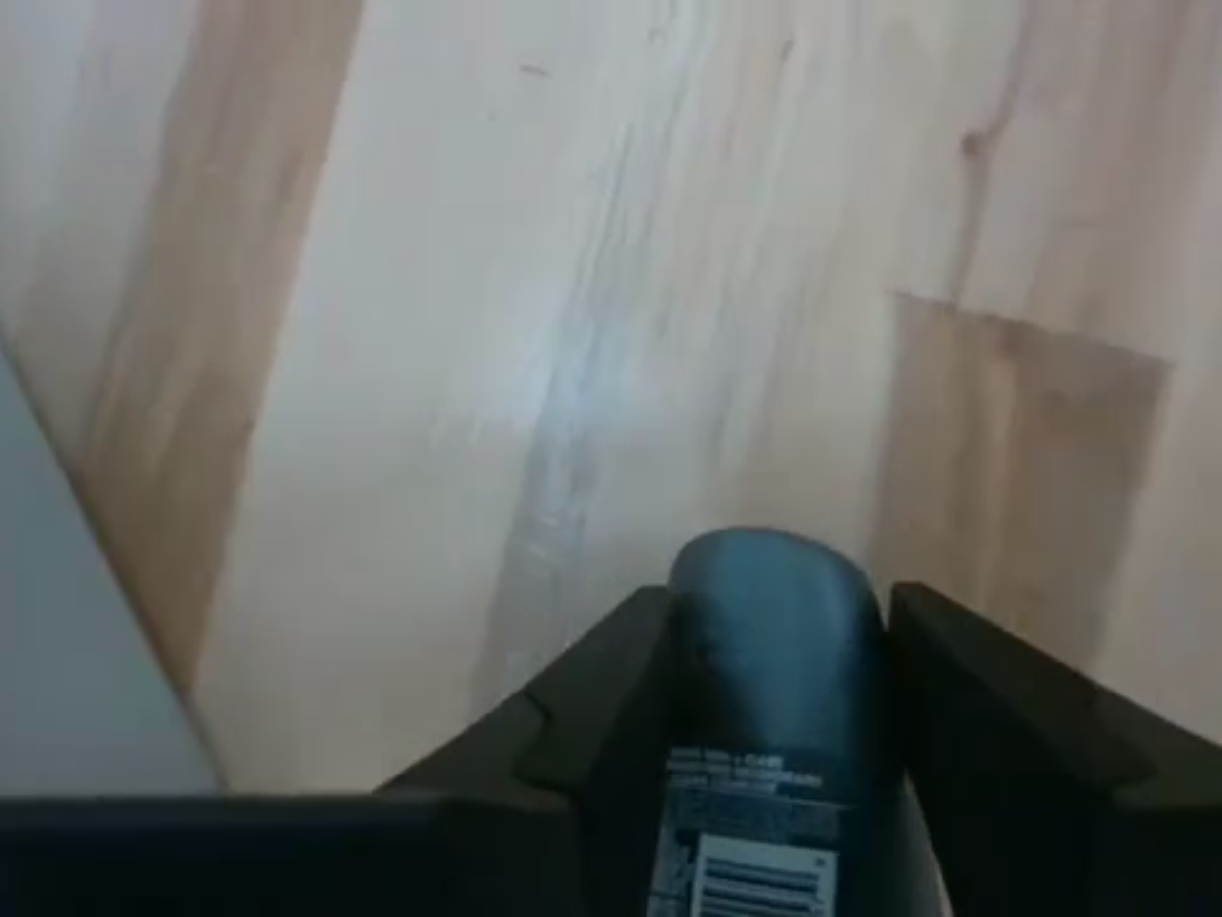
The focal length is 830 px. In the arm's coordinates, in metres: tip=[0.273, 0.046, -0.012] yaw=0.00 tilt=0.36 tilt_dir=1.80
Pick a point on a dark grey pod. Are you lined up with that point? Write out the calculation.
Dark grey pod: at (770, 676)
Spot straight below the gripper: (789, 610)
Offset right in the picture: about -0.003 m
Offset up in the picture: about -0.004 m
Picture right, in the arm's axes = (cos(yaw), sin(yaw)) = (cos(0.00), sin(0.00)) = (1.000, 0.000)
Picture up, in the arm's axes = (-sin(yaw), cos(yaw)) = (0.000, 1.000)
Move = offset right * picture right + offset up * picture up = -0.003 * (1.000, 0.000) + (-0.004) * (0.000, 1.000) = (-0.003, -0.004) m
Target = tip + move = (0.273, 0.046) + (-0.003, -0.004) = (0.270, 0.042) m
Distance to move = sqrt((-0.003)^2 + (-0.004)^2) = 0.005 m
Lined up (within 0.02 m)? 0.005 < 0.02, so yes
